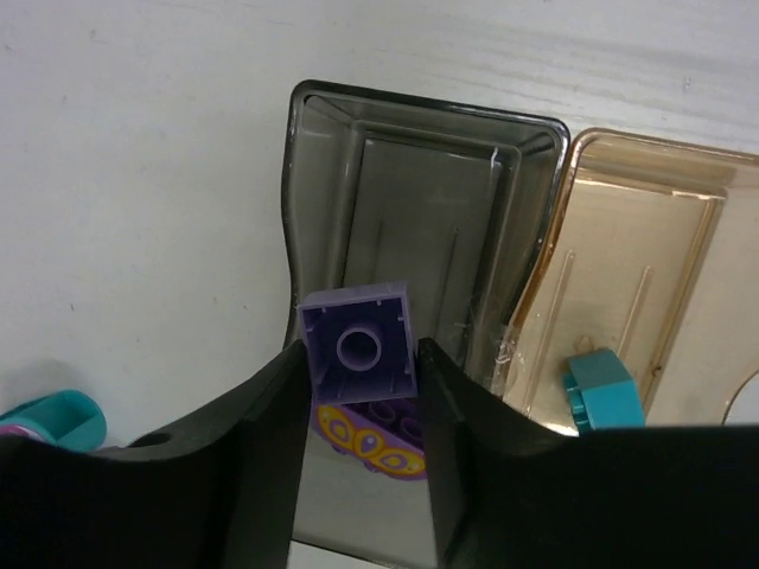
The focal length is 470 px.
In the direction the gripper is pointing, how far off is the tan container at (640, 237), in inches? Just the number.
2.2
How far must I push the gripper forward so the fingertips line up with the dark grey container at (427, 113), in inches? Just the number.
1.7
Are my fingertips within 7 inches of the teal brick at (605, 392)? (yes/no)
Yes
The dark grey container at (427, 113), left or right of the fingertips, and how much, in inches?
right 0.7
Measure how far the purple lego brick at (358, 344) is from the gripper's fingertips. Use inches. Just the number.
0.2
